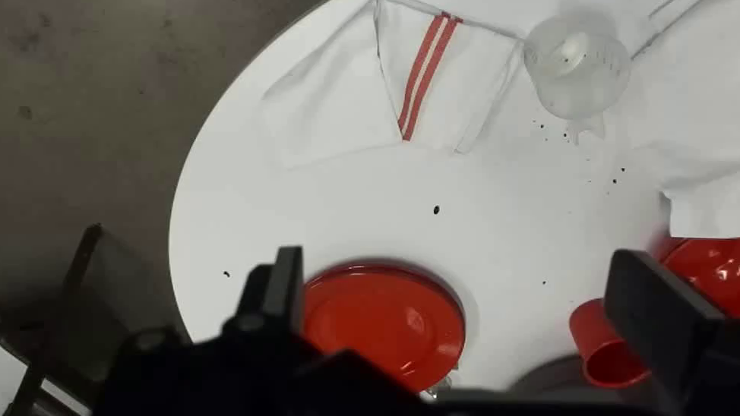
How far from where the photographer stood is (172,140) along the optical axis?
1.50m

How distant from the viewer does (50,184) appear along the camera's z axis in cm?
156.0

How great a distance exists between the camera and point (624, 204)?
68.0 cm

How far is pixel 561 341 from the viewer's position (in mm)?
809

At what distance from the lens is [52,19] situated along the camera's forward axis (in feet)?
4.29

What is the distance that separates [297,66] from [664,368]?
20.71 inches

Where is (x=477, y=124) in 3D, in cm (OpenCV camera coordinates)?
(11.8, -9.2, 61.8)

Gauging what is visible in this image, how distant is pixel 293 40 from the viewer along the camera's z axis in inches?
23.05

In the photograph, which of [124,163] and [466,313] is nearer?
[466,313]

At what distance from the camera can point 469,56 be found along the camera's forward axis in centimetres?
57.4

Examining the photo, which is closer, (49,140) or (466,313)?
(466,313)

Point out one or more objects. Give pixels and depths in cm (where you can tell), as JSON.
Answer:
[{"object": "round white table", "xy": [516, 250], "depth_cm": 72.2}, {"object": "red bowl", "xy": [735, 272], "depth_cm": 69.2}, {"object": "transparent measuring cup", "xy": [577, 70]}, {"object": "red cup", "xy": [602, 348], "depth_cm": 70.0}, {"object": "towel", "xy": [349, 98], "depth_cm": 61.2}, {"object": "bunched white cloth", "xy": [720, 98], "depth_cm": 57.7}]

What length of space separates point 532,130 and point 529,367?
1.290 ft

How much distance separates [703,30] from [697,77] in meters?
0.05

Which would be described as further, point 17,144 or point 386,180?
point 17,144

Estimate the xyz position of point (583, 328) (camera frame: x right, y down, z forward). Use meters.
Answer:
(0.274, 0.155, 0.729)

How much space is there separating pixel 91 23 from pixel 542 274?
3.903ft

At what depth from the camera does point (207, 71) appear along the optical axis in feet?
4.57
